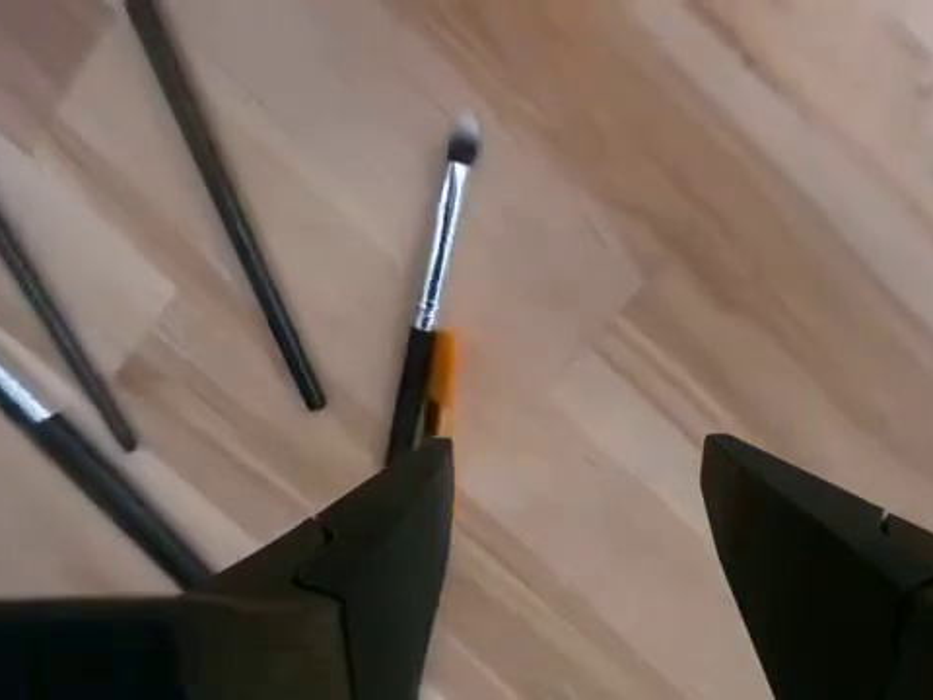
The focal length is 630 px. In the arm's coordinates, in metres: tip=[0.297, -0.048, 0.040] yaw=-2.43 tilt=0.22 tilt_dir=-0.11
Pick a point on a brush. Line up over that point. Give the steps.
Brush: pixel (434, 292)
Going straight down, the gripper lands at: (602, 385)
Error right in the image ≈ -0.041 m
Error up in the image ≈ 0.022 m
Image right, in the arm's axes = (cos(yaw), sin(yaw)) = (cos(-2.43), sin(-2.43)) = (-0.757, -0.653)
Image up, in the arm's axes = (-sin(yaw), cos(yaw)) = (0.653, -0.757)
Move = error right × image right + error up × image up = -0.041 × (-0.757, -0.653) + 0.022 × (0.653, -0.757) = (0.045, 0.010) m
Goal = tip + move = (0.297, -0.048) + (0.045, 0.010) = (0.342, -0.038) m
Distance to move = √(0.045² + 0.010²) = 0.046 m
Lined up before the move (within 0.02 m)? 0.046 ≥ 0.02, so no
